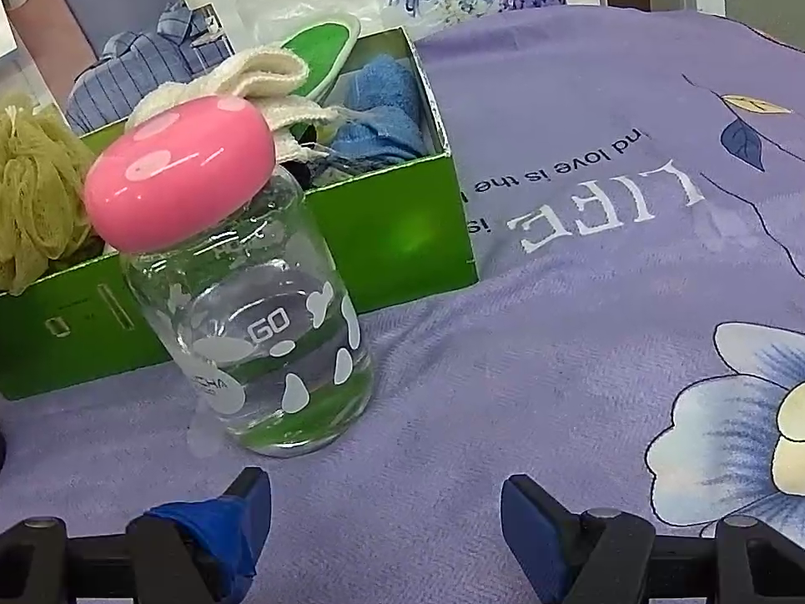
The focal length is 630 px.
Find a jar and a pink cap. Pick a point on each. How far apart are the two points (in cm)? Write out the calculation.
Jar: at (225, 259), depth ~ 18.5 cm
Pink cap: at (174, 176), depth ~ 16.4 cm
Gap in the image plane ~ 2.4 cm
Depth gap = 18.5 - 16.4 = 2.1 cm
Straight-line distance = sqrt(gap in the image plane**2 + depth gap**2) = sqrt(2.4**2 + 2.1**2) = 3.2 cm
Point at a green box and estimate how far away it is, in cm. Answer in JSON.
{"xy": [397, 236], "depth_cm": 25.8}
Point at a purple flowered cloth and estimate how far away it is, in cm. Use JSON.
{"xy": [749, 293], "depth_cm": 23.1}
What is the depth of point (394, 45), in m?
0.39
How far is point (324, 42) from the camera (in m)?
0.32
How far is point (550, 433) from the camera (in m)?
0.20
